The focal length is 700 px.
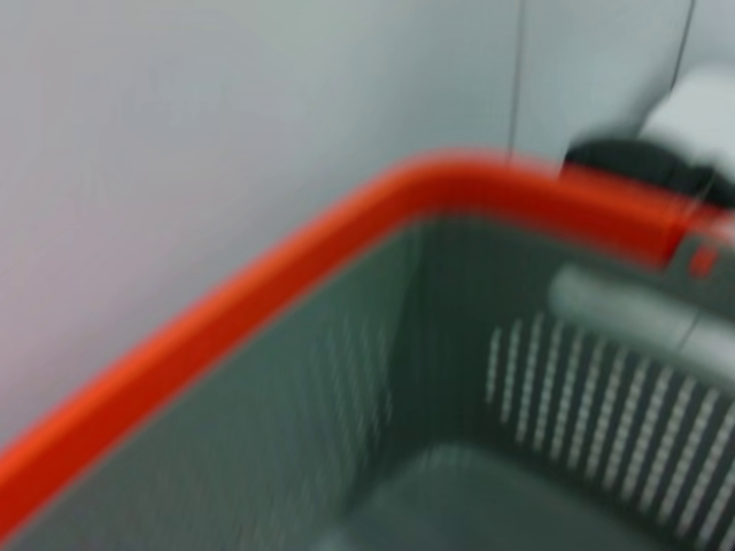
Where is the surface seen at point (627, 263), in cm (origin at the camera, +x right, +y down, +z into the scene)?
(11.1, -0.7, 29.3)

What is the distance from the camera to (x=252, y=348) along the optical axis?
0.281 metres

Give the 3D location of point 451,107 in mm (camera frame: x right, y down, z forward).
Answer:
(52, -99, 399)

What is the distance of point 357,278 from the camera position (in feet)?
1.029

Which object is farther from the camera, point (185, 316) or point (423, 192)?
point (423, 192)

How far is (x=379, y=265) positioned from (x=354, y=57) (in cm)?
9.5

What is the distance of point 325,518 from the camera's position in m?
0.383

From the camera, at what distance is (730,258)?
26.3 centimetres

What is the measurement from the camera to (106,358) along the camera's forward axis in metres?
0.280

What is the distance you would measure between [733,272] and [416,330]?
15.1 centimetres

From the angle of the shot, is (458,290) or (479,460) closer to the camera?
(458,290)

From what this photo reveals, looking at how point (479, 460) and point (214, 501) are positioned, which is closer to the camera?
point (214, 501)

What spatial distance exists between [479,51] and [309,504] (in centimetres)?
26.7

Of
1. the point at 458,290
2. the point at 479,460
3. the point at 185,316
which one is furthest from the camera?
the point at 479,460

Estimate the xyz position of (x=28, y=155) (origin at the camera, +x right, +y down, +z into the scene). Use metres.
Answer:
(-0.105, -0.039, 0.223)

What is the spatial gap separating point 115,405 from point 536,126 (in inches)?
14.26

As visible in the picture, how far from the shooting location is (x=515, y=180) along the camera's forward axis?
30.1cm

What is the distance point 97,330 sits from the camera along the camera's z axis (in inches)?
10.68

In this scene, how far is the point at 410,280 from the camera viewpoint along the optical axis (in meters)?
0.342

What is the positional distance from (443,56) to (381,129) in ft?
0.185

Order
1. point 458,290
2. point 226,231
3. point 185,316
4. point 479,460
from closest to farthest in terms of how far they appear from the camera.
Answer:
point 185,316 < point 226,231 < point 458,290 < point 479,460

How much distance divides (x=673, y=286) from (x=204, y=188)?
0.633 ft

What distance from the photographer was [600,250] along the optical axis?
297 millimetres
